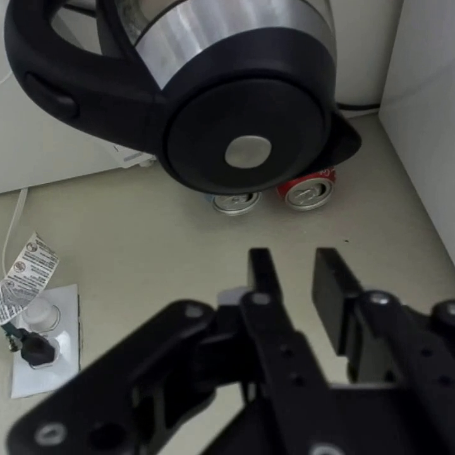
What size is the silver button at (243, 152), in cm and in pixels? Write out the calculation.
Real span ≈ 2.6 cm
Edge pixels: (225, 152), (270, 152)
Span in pixels = 270 - 225 = 45 px
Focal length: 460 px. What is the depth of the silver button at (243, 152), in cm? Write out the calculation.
Depth = focal length · real span / span in pixels = 460 · 2.6 / 45 = 26.6 cm
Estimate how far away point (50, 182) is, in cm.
59.4
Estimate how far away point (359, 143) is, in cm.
28.4
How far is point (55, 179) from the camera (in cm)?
57.9
